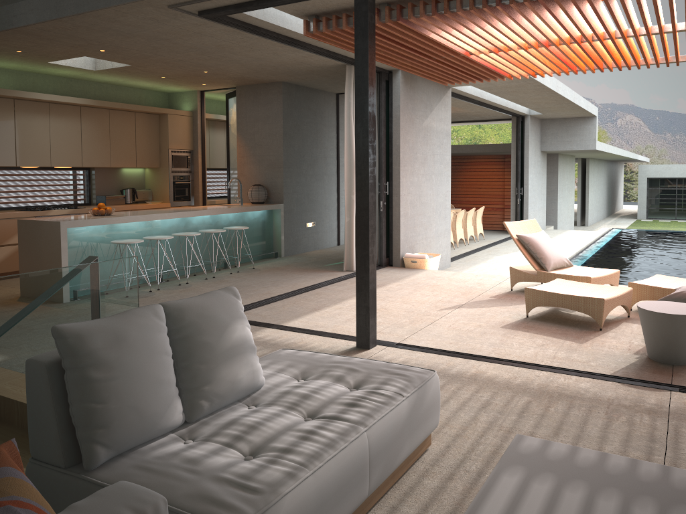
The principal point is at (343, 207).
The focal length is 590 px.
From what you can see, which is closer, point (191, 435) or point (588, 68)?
point (191, 435)

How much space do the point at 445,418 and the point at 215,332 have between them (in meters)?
1.55

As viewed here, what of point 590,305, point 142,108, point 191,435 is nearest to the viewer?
point 191,435

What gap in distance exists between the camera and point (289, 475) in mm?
1953

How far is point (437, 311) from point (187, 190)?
6.30 m

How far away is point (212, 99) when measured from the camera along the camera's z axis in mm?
12176

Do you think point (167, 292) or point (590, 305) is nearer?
point (590, 305)

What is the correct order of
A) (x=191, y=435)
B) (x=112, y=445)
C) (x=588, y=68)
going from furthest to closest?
(x=588, y=68), (x=191, y=435), (x=112, y=445)

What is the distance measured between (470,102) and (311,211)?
4.63 meters

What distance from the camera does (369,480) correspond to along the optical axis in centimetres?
234

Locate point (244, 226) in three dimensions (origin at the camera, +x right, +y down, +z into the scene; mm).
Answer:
(-1465, 287, 8836)

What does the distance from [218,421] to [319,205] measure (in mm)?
8586

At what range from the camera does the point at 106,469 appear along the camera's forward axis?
2.02m

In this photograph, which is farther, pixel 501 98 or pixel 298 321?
pixel 501 98

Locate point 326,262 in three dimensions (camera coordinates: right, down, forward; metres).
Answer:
(-0.26, 0.87, 9.42)

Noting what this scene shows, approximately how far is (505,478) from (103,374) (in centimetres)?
152

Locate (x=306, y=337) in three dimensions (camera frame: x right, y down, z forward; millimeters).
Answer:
(-312, 1116, 5064)

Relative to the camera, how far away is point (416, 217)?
9449mm

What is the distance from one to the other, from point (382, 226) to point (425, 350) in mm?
4303

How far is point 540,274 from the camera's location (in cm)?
680

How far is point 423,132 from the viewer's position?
31.6 feet

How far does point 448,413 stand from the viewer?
3447 mm

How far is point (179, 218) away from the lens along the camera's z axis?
322 inches
